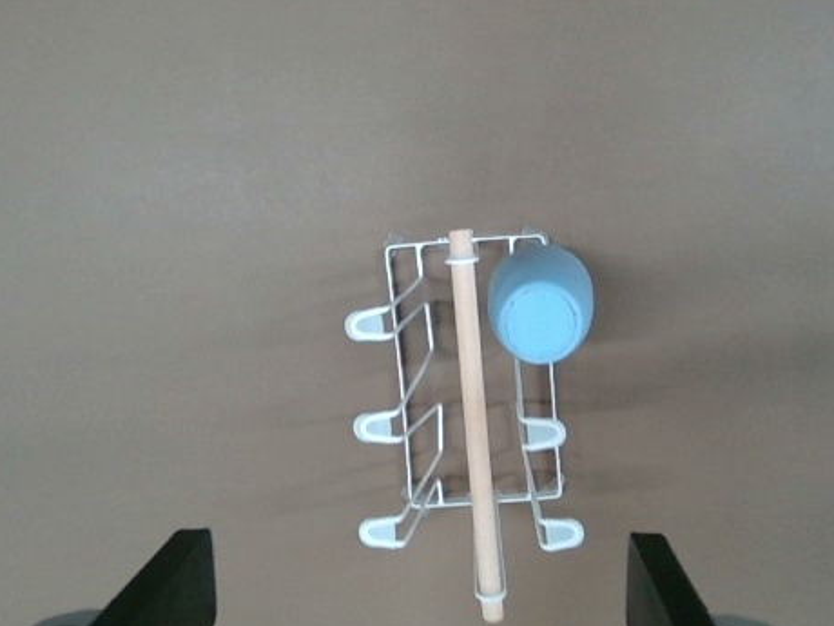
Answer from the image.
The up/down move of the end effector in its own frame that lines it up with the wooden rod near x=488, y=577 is 13.0 cm down.
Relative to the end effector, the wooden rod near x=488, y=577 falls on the right.
